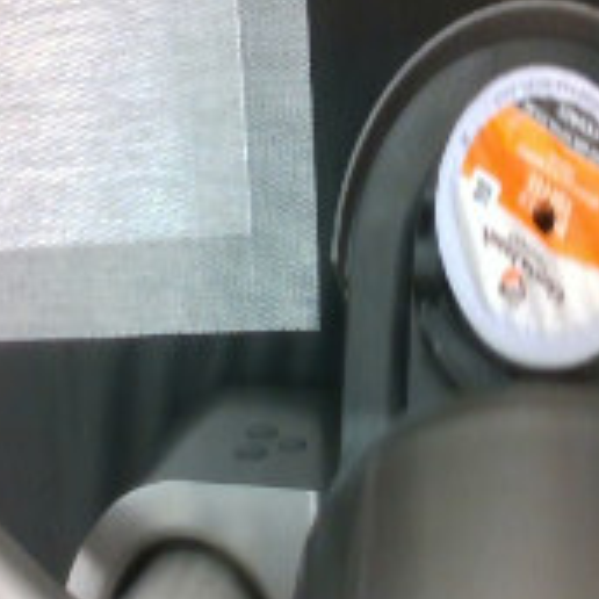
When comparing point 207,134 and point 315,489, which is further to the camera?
point 207,134

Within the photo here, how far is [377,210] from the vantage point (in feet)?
0.77

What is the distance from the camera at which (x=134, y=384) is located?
555 mm

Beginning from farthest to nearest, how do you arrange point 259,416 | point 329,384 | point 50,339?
point 50,339 > point 329,384 > point 259,416

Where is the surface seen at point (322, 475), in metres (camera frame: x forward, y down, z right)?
(0.409, 0.056, 0.011)

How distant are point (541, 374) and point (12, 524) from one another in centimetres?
47.5

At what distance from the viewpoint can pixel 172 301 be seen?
1.779ft

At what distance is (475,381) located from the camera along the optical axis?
21.2 cm

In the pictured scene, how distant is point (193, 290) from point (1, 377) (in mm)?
145

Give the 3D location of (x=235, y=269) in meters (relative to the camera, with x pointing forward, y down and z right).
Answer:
(0.530, -0.012, -0.040)

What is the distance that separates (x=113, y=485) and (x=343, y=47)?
0.801 feet

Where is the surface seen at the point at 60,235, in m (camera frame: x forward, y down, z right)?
(0.553, -0.028, -0.154)

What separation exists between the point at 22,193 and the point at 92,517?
15.0cm

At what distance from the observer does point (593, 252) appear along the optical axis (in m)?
0.20

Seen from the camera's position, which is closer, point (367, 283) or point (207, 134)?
point (367, 283)

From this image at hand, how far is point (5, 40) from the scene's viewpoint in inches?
21.31

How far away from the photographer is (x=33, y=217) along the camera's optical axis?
1.824 feet

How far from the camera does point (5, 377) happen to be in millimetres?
578

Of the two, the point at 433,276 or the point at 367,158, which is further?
the point at 367,158

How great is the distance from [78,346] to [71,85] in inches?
4.42

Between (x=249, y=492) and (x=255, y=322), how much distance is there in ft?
0.46

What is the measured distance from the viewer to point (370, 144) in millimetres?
241

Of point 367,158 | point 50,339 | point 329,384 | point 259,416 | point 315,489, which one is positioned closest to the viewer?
point 367,158
